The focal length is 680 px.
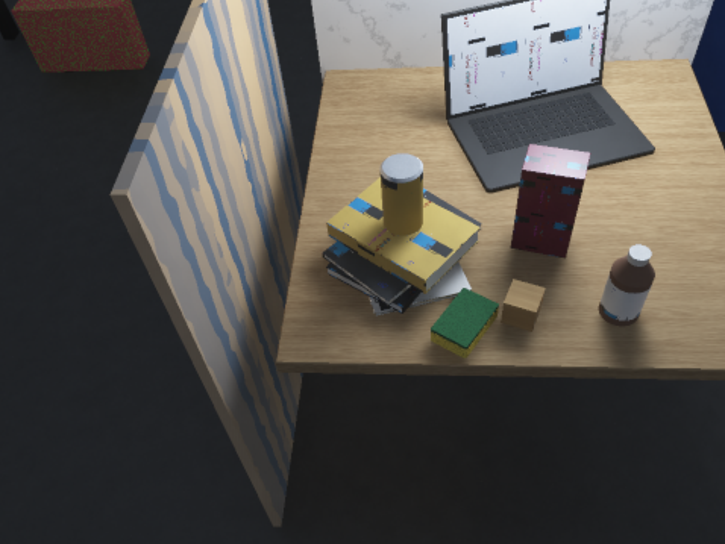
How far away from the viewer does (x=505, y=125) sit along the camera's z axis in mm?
1370

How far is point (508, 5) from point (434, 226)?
48.2 centimetres

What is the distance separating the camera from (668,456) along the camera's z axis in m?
1.631

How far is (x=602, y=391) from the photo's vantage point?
1760 mm

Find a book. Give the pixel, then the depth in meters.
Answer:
(407, 252), 1.087 meters

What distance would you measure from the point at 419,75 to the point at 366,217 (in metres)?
0.528

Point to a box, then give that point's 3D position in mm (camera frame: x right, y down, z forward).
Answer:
(548, 199), at (289, -113, 1066)

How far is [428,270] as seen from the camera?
41.68 inches

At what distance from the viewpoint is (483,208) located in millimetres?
1241

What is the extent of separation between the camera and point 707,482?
1.582m

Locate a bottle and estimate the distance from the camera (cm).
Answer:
[627, 287], 98.3 cm

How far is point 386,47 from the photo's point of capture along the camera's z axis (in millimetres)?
1516

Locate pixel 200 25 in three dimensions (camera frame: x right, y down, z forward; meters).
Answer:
(-0.244, -0.373, 1.045)

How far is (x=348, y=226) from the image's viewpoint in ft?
3.722

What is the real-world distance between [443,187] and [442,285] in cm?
24.8

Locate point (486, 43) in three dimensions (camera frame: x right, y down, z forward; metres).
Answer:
(0.236, -0.437, 1.325)

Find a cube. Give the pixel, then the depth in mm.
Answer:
[522, 305], 1027 mm

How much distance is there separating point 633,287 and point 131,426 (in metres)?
1.354
